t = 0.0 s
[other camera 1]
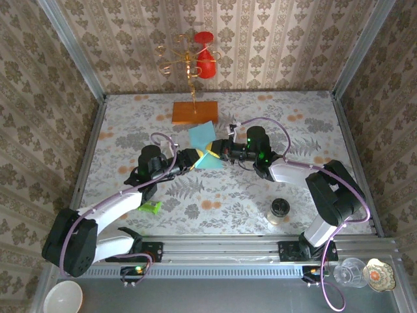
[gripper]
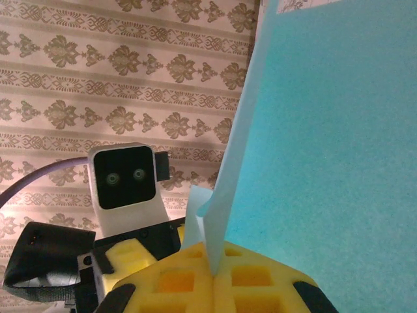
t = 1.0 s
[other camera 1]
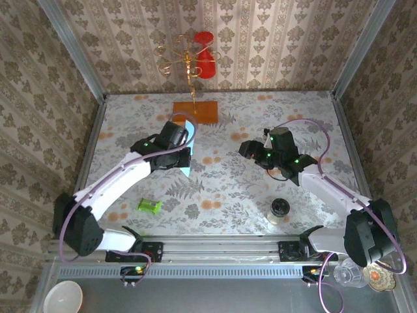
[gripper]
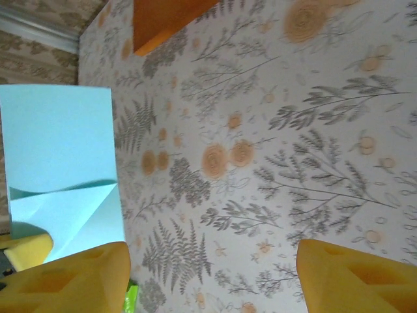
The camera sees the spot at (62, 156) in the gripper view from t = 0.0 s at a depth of 0.605 m.
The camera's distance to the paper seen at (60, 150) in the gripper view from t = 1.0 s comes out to 0.235 m.
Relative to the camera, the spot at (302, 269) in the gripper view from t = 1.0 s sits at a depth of 0.089 m.
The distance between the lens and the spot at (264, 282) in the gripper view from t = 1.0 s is 0.246 m.
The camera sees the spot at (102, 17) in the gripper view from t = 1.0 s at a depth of 0.590 m.
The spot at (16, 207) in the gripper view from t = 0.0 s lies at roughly 0.588 m from the camera.
